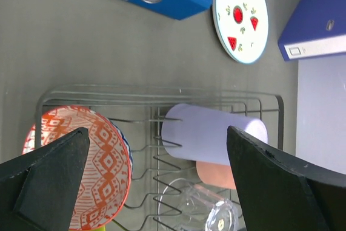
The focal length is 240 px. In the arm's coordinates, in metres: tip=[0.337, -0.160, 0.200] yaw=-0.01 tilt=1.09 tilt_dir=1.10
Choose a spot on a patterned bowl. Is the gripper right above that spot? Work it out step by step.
Patterned bowl: pixel (104, 170)
Going straight down, the gripper lands at: (77, 125)
Error right in the image ≈ 0.026 m
Error up in the image ≈ -0.050 m
Image right, in the arm's axes = (cos(yaw), sin(yaw)) = (cos(-0.01), sin(-0.01)) = (1.000, -0.010)
Image up, in the arm's axes = (-sin(yaw), cos(yaw)) = (0.010, 1.000)
Move = error right × image right + error up × image up = 0.026 × (1.000, -0.010) + (-0.050) × (0.010, 1.000) = (0.025, -0.050) m
New position = tip + move = (0.337, -0.160) + (0.025, -0.050) = (0.362, -0.210) m
Length of the move = √(0.025² + (-0.050)²) = 0.056 m
Lined up (within 0.02 m)? 0.056 ≥ 0.02, so no
